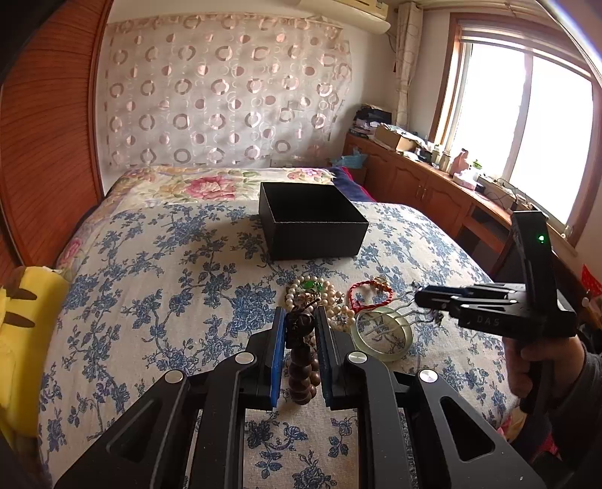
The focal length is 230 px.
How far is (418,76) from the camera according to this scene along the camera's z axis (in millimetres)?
1498

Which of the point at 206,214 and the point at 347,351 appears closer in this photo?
the point at 347,351

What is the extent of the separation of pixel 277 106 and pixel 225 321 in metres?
2.099

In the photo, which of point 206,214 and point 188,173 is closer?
point 206,214

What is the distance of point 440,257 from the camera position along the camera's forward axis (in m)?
0.372

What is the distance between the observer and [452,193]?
1191mm

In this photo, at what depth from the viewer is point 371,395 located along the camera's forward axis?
60mm

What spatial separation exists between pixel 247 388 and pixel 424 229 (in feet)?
1.617

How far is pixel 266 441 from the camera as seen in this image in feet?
0.426

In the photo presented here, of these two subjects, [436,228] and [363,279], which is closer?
[363,279]

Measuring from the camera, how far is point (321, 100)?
1.811 meters

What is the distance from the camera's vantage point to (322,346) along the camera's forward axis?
89 mm

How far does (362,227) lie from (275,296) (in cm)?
14.4

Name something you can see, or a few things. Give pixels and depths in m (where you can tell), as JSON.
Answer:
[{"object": "brown wooden bead bracelet", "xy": [301, 372]}, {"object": "yellow plush", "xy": [22, 338]}, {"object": "pale green bangle", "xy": [382, 334]}, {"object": "wooden wall panel", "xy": [41, 132]}, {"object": "open black box", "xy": [312, 230], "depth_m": 0.277}]

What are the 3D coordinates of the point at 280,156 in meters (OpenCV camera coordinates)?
(-0.191, -0.959, 2.089)

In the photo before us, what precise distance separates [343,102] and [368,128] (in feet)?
1.211

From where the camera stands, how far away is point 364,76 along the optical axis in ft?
5.737

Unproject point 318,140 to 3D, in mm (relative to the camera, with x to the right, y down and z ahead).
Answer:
(174, -1130, 2065)
